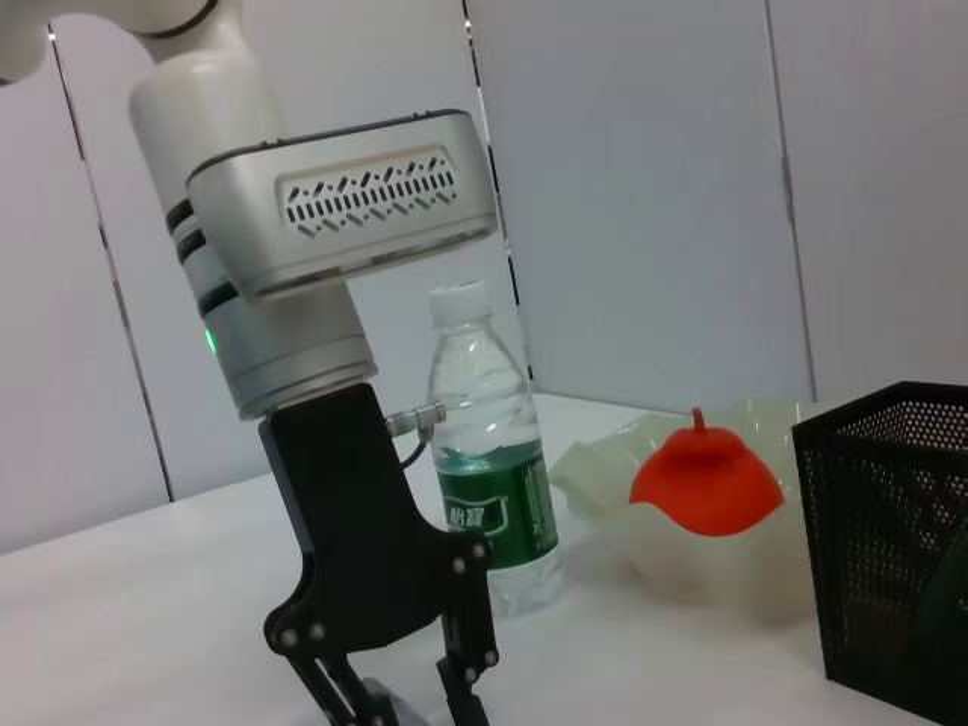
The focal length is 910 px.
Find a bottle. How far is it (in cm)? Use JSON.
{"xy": [486, 452], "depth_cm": 47.6}
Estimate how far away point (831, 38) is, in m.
0.619
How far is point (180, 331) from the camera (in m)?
0.880
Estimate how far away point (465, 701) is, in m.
0.353
